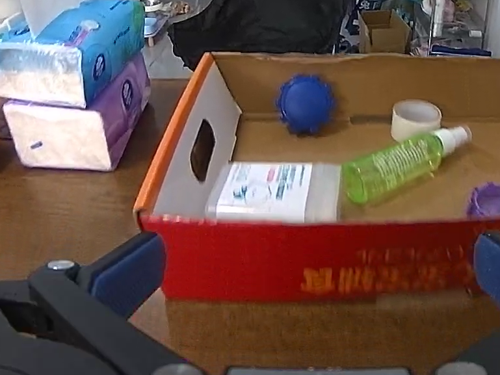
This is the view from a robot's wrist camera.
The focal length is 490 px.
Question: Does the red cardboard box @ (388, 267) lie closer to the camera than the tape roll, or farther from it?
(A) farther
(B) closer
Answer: (B)

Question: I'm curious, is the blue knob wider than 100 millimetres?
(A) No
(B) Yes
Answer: (A)

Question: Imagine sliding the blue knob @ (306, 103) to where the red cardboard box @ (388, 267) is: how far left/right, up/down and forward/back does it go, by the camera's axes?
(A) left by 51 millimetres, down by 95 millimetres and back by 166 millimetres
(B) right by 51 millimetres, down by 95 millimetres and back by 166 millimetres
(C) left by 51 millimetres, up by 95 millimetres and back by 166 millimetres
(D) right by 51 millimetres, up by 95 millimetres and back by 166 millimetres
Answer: (B)

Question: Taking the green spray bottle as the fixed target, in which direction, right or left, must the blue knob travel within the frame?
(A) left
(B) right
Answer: (B)

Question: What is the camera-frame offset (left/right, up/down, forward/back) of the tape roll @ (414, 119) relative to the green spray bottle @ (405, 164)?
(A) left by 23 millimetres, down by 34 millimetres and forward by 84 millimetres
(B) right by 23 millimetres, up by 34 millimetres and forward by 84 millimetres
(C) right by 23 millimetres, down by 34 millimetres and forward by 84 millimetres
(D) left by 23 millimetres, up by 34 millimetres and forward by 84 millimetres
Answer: (B)

